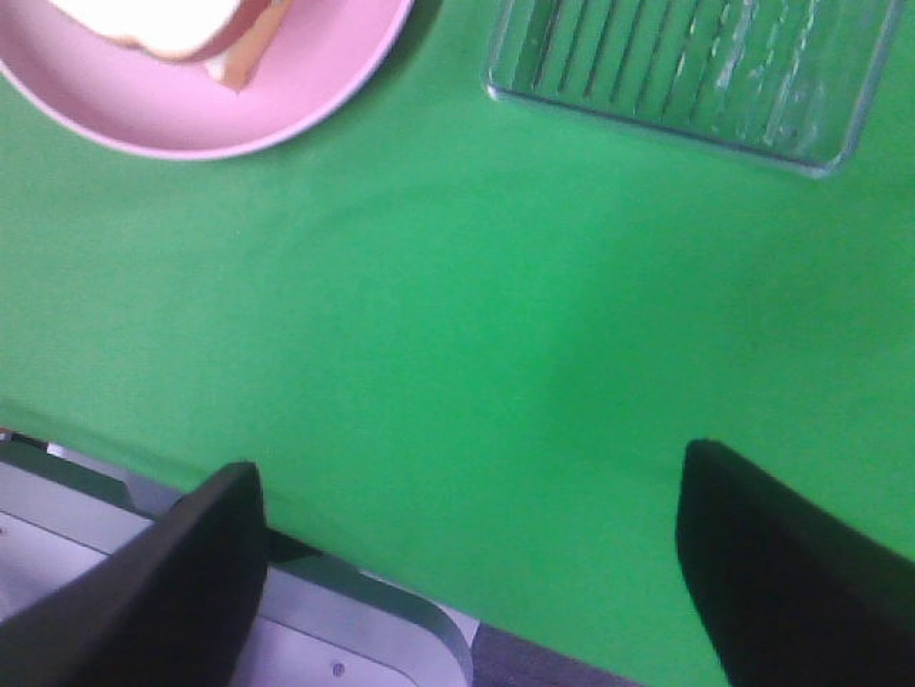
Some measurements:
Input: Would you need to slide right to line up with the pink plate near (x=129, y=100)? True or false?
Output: False.
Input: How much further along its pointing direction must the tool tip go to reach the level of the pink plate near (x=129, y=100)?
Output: 231 mm.
